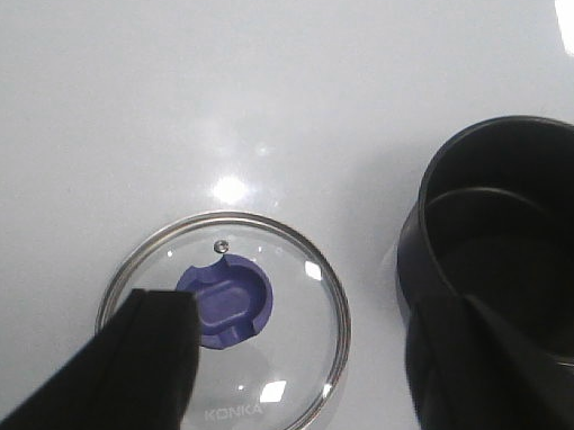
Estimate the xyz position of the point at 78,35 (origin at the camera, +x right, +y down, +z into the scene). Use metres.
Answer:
(-0.188, -0.162, 0.503)

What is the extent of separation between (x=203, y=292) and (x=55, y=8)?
33.2 cm

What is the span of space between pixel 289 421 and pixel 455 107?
0.307m

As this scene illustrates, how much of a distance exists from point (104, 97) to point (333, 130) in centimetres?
19.8

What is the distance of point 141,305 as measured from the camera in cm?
10.2

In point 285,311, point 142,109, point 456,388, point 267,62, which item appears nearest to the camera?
point 456,388

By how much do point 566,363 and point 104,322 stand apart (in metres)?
0.291

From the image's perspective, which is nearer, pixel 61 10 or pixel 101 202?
pixel 101 202

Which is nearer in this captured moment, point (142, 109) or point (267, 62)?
point (142, 109)

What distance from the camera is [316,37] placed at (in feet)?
1.720

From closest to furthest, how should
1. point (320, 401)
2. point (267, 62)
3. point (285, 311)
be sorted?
point (320, 401) < point (285, 311) < point (267, 62)

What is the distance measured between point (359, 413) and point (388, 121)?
0.247 meters

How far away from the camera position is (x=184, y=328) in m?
0.097

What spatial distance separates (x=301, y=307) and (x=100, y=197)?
176 millimetres

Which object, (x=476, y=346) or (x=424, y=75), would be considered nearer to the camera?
(x=476, y=346)

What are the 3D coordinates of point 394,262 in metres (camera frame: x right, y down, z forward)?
(0.083, 0.037, 0.424)

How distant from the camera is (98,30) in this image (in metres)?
0.508

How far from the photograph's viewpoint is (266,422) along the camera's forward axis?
365 mm

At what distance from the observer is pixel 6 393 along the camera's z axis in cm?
36.3

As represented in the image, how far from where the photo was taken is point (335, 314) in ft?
1.320

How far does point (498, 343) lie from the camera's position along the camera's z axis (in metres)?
0.089

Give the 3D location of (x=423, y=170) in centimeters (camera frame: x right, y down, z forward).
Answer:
(11.6, -3.8, 46.4)

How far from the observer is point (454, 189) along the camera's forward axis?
1.455ft
